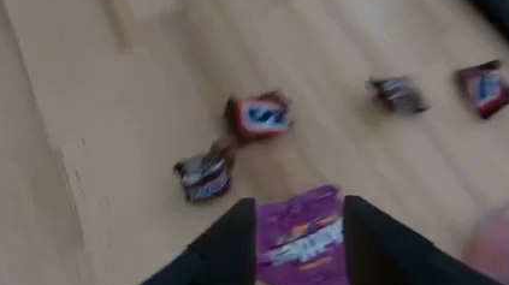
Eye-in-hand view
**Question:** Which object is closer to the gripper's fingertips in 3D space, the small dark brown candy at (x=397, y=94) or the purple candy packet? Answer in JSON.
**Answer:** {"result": "purple candy packet"}

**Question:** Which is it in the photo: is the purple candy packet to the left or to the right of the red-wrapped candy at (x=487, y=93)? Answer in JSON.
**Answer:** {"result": "left"}

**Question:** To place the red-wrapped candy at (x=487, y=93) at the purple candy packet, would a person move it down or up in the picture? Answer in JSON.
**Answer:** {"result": "down"}

